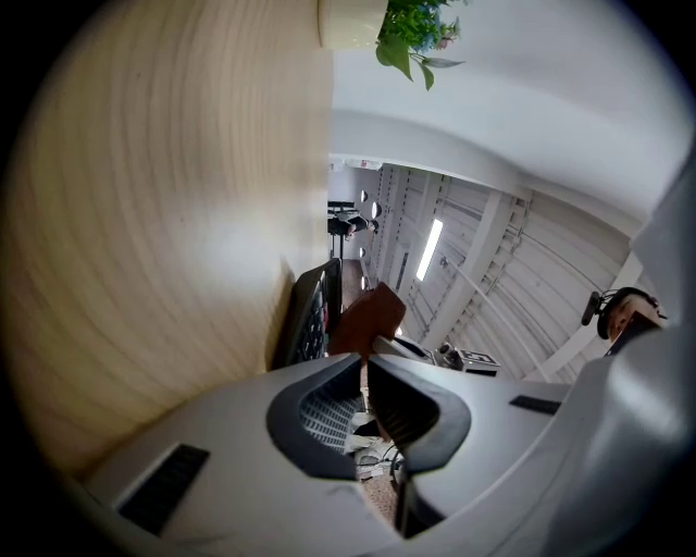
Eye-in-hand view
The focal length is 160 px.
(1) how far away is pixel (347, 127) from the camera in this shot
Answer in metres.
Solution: 0.834 metres
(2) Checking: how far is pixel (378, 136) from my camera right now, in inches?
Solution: 35.0 inches
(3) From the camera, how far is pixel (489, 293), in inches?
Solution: 80.8 inches
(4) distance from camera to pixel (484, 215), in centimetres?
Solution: 173.5 centimetres
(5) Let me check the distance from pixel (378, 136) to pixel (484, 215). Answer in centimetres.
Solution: 170.3 centimetres
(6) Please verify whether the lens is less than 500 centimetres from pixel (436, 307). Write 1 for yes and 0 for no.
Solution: 1
